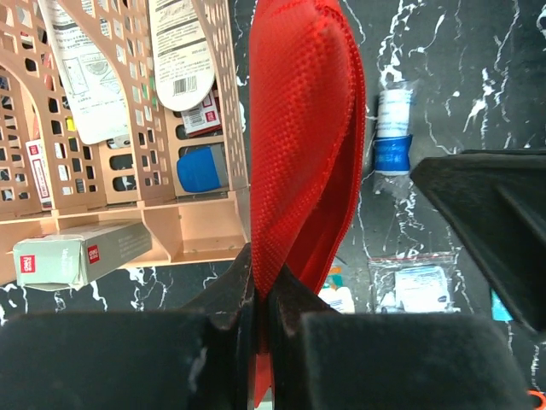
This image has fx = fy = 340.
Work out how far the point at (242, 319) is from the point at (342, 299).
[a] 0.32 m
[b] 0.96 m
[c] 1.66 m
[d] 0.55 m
a
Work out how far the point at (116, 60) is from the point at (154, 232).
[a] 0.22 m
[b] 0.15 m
b
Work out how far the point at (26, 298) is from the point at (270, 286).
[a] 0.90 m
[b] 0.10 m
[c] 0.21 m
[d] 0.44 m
d
